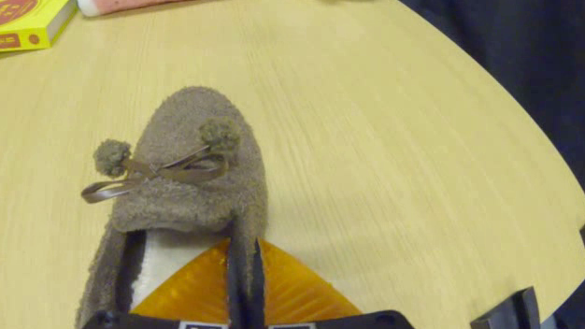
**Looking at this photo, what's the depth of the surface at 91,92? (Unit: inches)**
about 9.4 in

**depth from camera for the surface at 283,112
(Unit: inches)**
about 10.2 in

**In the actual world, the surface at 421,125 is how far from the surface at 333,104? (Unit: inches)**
about 3.6 in

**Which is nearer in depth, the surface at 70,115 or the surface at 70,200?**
the surface at 70,200

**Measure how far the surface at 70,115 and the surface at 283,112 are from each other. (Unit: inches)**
about 7.8 in

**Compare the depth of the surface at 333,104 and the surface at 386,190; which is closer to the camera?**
the surface at 386,190

